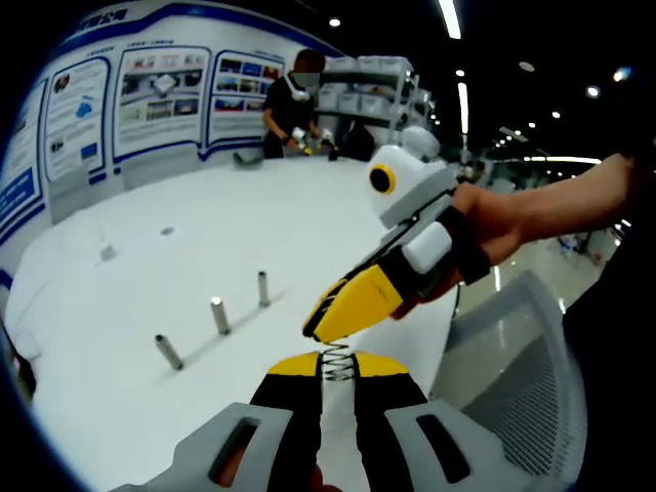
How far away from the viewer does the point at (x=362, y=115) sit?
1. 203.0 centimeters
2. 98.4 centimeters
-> 1.
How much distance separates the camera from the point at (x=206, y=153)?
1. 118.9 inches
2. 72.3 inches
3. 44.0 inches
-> 2.
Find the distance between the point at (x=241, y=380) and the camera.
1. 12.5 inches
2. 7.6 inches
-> 2.
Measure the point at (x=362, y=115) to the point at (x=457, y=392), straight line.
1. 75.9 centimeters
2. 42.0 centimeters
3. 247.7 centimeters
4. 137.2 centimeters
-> 3.
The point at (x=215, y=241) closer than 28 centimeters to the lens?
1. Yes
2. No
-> 2.
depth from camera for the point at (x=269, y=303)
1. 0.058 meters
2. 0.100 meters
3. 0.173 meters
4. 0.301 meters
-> 4.
